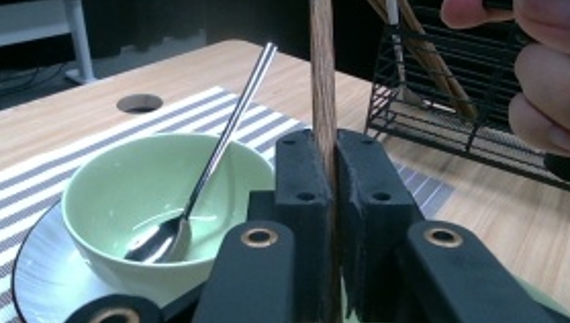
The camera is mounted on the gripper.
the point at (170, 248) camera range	26.3 cm
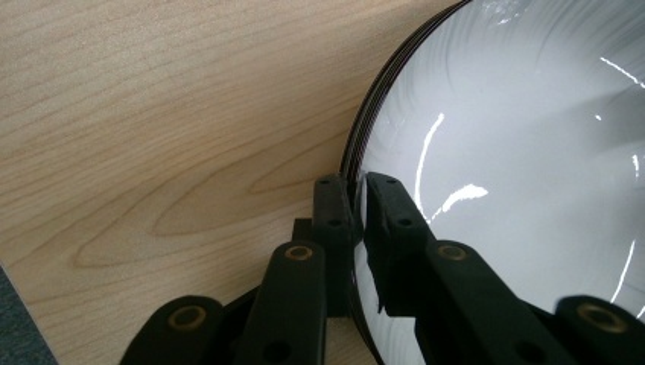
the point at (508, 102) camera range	13.6 cm
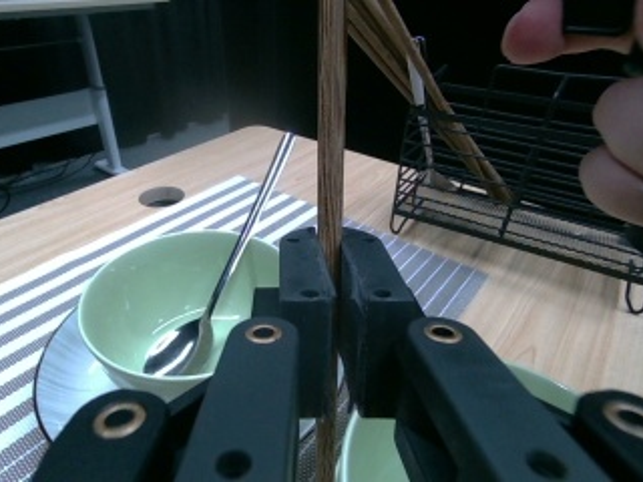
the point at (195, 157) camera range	56.2 cm
